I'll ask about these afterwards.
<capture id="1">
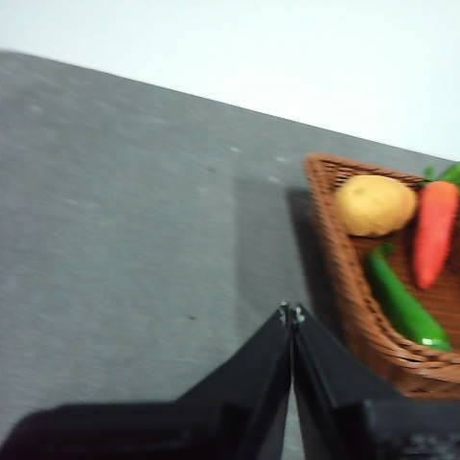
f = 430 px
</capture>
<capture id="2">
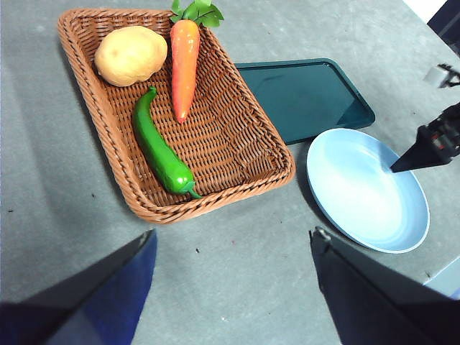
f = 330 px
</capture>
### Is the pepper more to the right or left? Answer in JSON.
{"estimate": "left"}

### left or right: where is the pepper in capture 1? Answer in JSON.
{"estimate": "right"}

